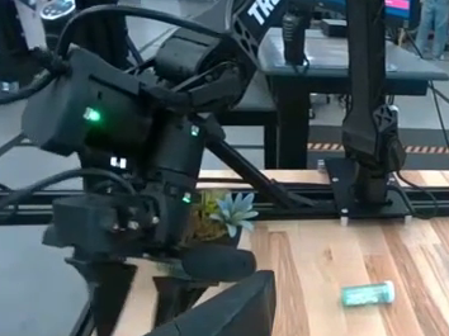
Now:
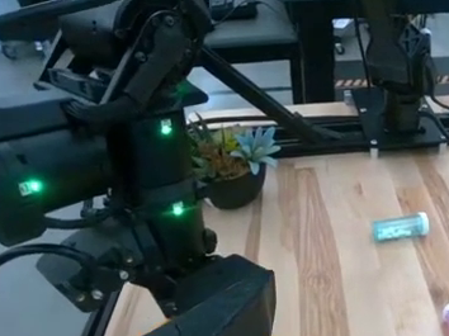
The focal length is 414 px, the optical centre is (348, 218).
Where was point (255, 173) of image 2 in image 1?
[232, 235]
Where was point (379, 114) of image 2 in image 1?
[350, 185]
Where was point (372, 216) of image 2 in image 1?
[341, 281]
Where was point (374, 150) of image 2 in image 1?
[344, 218]
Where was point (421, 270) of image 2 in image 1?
out of view
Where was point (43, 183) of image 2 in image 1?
moved
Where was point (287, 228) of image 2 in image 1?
hidden
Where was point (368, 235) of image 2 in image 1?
[337, 300]
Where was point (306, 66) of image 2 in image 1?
[281, 134]
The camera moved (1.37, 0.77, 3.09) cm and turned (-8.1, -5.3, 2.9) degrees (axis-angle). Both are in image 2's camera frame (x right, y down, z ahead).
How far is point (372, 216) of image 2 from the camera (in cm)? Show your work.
Same point in image 1: (341, 281)
Lens distortion: small
With the camera's turn undone = (341, 281) rotated by (8.1, 5.3, -2.9) degrees = (381, 221)
Shift in x = 381 - 372 = 9 px, too small to triangulate
Depth ~ 51.9 cm
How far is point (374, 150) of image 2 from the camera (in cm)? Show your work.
Same point in image 1: (344, 218)
Lens distortion: small
With the camera's turn undone = (344, 218) rotated by (8.1, 5.3, -2.9) degrees = (381, 158)
Shift in y = 158 - 150 = 8 px, too small to triangulate
Depth ~ 61.1 cm
